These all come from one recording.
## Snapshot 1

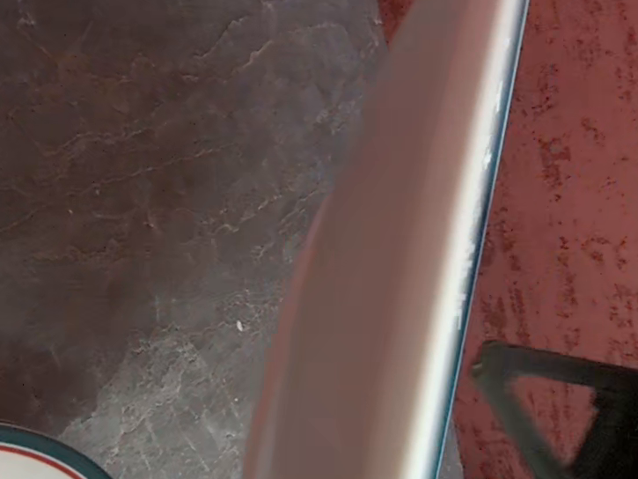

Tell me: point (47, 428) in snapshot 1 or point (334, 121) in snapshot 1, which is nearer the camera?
point (47, 428) in snapshot 1
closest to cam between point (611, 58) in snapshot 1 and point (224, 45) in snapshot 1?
point (224, 45) in snapshot 1
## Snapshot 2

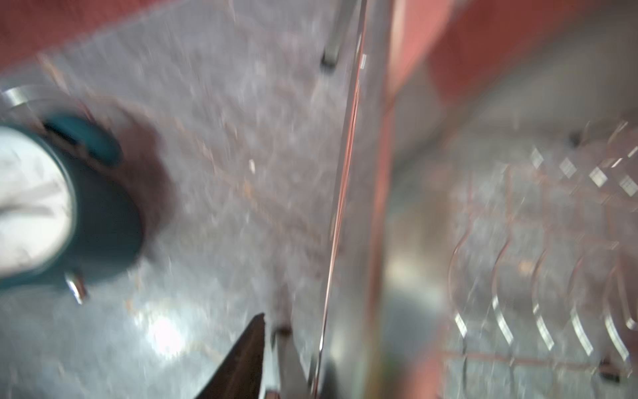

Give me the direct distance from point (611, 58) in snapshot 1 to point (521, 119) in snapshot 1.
8.0 cm
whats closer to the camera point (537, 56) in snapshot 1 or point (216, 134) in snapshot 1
point (216, 134) in snapshot 1
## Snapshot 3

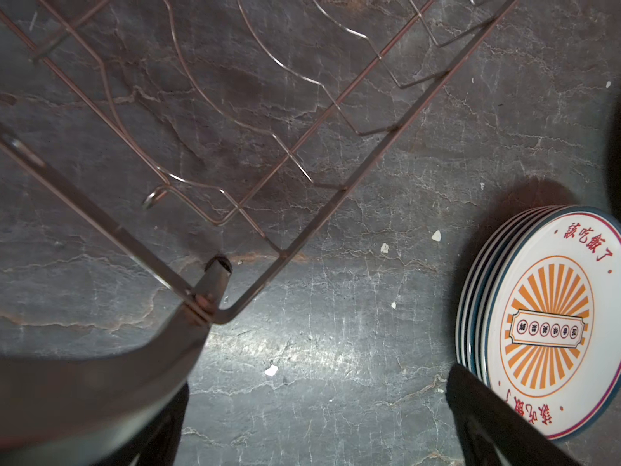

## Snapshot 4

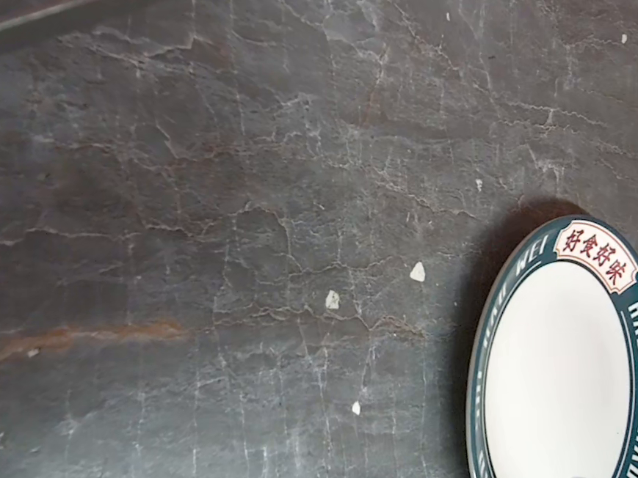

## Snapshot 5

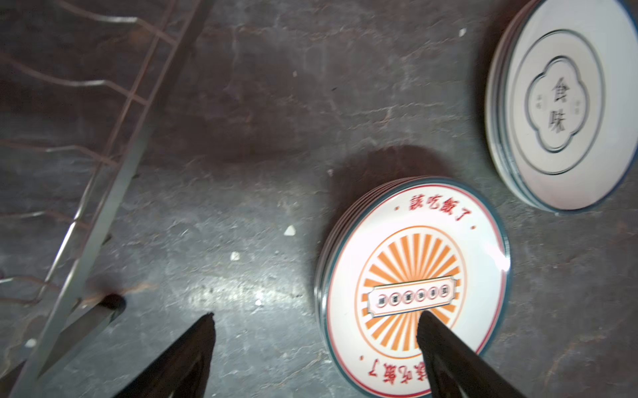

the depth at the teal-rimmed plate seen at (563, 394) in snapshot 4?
27.5 cm
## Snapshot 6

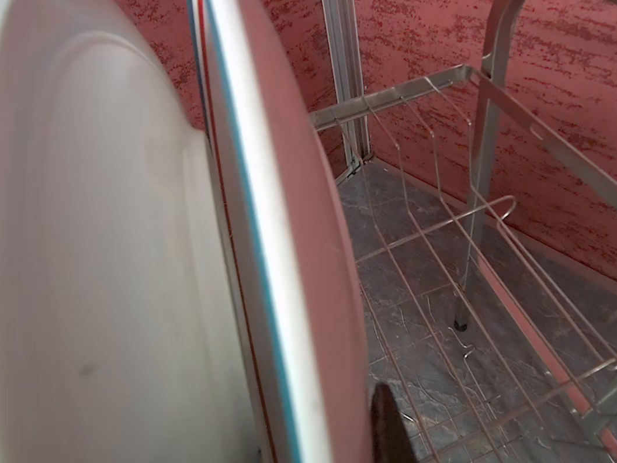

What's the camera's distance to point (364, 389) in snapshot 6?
7.4 cm
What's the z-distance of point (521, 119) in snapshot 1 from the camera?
59.2 cm
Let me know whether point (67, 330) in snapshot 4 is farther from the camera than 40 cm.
no
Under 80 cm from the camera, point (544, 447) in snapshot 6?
yes
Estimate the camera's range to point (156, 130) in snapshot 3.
15.4 cm
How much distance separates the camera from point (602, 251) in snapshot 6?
48.0 cm
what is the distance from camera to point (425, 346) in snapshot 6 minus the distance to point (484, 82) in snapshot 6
25.0 cm
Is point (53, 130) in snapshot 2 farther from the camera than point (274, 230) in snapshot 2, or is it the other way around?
point (274, 230) in snapshot 2
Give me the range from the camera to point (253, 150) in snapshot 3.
16.9 cm
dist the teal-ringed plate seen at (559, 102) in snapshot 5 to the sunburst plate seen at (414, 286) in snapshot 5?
23.5 cm
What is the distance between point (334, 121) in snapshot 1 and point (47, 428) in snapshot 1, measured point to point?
31.2 cm
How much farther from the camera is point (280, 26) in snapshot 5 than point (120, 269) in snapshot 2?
3.7 cm
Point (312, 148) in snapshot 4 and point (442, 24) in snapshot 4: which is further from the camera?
point (442, 24) in snapshot 4
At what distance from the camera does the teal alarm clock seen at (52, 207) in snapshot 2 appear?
9.9 cm
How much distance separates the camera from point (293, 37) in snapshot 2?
21.2 cm
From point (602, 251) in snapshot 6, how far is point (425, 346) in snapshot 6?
25.9 cm
